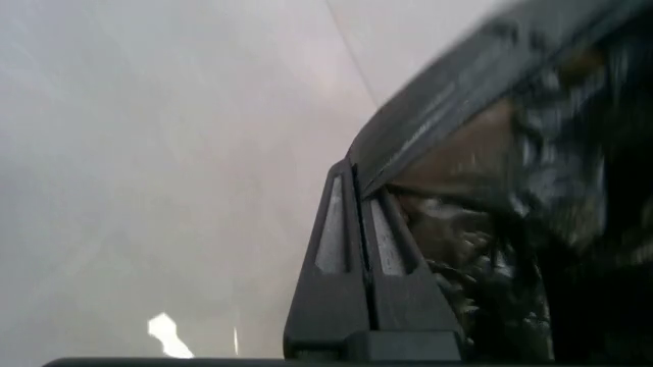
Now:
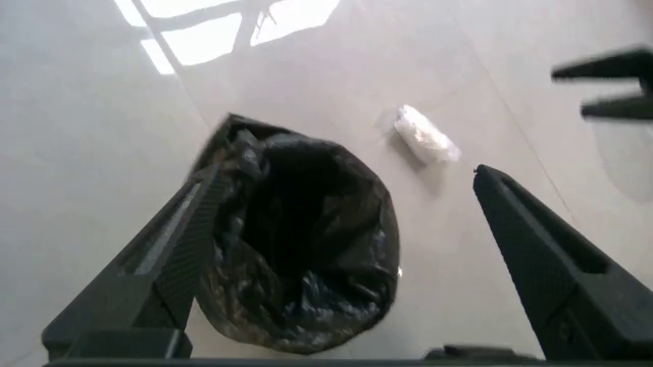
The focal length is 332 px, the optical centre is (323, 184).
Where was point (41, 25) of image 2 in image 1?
out of view
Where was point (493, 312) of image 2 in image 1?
out of view
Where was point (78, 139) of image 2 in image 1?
[133, 47]
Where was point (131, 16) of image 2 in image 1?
out of view
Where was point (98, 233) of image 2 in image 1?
[177, 202]
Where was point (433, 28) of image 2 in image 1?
out of view
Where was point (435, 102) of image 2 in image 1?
out of view
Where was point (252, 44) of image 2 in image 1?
out of view
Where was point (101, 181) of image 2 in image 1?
[174, 121]
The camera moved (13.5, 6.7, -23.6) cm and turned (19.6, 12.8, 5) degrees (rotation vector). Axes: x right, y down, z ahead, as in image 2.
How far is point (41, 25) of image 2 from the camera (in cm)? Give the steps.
In image 1: out of view, so can't triangulate
Depth ≈ 57.7 cm
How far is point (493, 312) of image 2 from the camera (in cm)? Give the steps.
In image 1: out of view, so can't triangulate
Depth ≈ 77.6 cm
